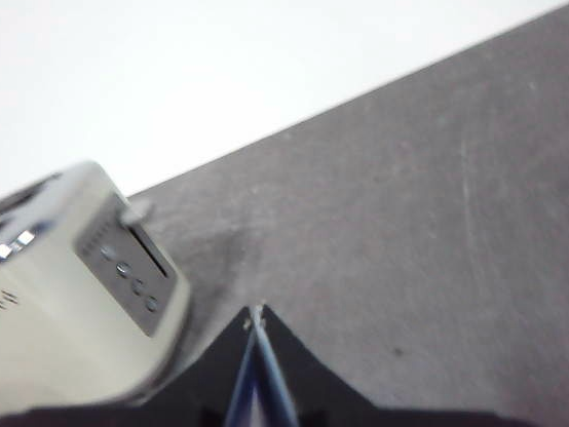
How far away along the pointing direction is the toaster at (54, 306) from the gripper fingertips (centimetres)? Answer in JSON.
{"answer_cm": 20.2}
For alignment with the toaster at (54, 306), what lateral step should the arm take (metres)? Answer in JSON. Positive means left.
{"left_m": 0.152}
